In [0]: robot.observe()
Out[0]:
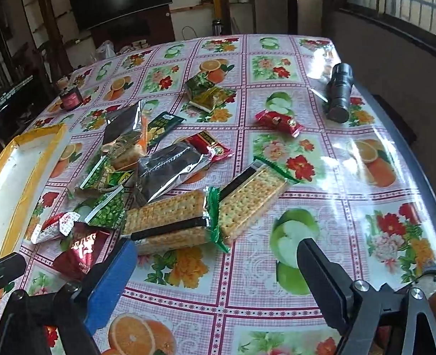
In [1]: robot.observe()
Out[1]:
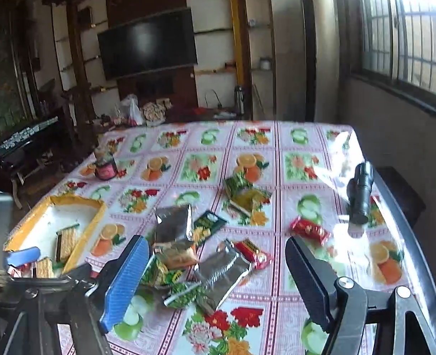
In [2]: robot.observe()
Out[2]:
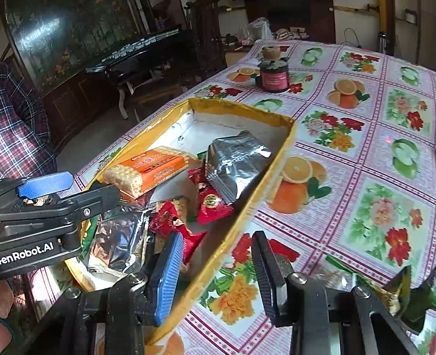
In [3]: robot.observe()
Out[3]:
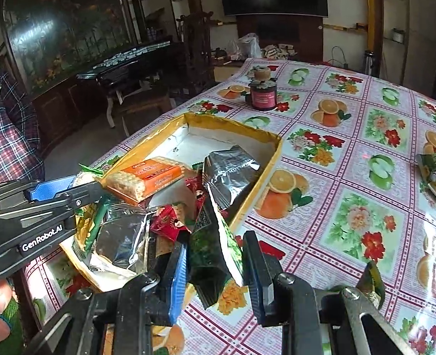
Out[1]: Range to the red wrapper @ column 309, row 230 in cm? 32.7
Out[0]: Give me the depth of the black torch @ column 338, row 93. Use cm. 30.6
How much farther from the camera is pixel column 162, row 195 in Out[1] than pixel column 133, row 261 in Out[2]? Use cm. 28.4
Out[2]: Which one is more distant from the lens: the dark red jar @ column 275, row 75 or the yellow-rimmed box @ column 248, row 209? dark red jar
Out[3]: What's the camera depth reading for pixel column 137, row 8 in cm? 242.5
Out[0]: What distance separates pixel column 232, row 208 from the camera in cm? 20.2
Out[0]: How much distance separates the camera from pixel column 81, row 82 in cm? 56.9
